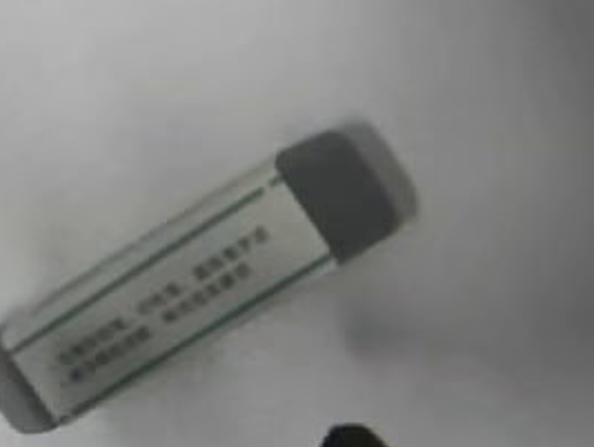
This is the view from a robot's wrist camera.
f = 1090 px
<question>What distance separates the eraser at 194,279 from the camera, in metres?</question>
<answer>About 0.143 metres.</answer>
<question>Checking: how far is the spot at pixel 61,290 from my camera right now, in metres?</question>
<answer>Its depth is about 0.153 metres.</answer>
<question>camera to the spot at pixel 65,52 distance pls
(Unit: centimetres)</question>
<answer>I'd estimate 14.6 centimetres.</answer>
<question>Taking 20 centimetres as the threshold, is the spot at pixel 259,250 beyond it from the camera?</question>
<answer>Nope</answer>
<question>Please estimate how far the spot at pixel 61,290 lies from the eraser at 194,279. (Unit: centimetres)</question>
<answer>Straight line: 2.2 centimetres.</answer>
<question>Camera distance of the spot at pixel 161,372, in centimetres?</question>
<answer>15.7 centimetres from the camera.</answer>
